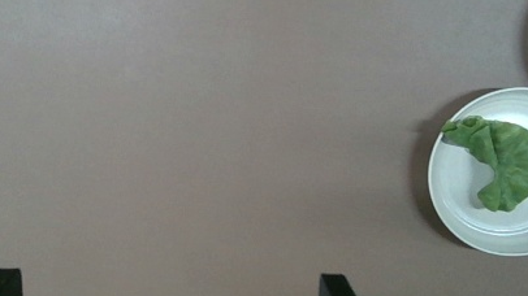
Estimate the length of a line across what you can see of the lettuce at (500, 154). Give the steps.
Physical size ≈ 11.2 cm
Edge pixels: (477, 115), (526, 198)
Size in the image = √((526 - 477)² + (198 - 115)²) = 96 px
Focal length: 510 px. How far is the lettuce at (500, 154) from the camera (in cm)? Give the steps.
Depth = focal length × physical size / size in the image = 510 × 11.2 / 96 = 59.5 cm
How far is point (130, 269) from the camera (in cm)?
64.9
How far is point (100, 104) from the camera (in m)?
0.63
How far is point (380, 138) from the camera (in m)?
0.61
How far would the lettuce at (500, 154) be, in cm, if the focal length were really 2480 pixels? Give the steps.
Depth = focal length × physical size / size in the image = 2480 × 11.2 / 96 = 289.3 cm
